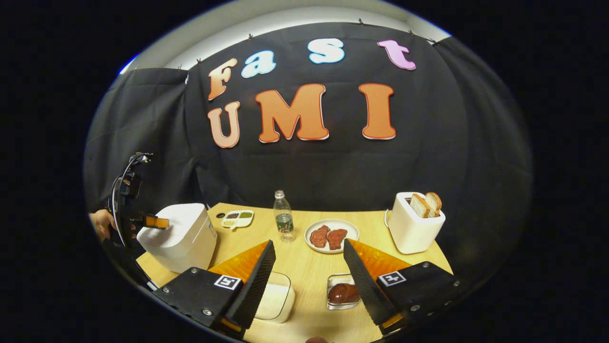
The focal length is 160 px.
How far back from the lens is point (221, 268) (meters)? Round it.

The camera is 0.08 m from point (221, 268).

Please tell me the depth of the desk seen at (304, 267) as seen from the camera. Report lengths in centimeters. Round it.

About 38 cm.

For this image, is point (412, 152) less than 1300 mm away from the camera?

Yes

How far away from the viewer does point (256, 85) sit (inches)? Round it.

Roughly 26 in from the viewpoint.

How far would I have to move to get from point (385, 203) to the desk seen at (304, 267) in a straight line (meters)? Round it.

It's about 0.55 m.

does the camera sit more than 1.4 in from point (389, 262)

Yes

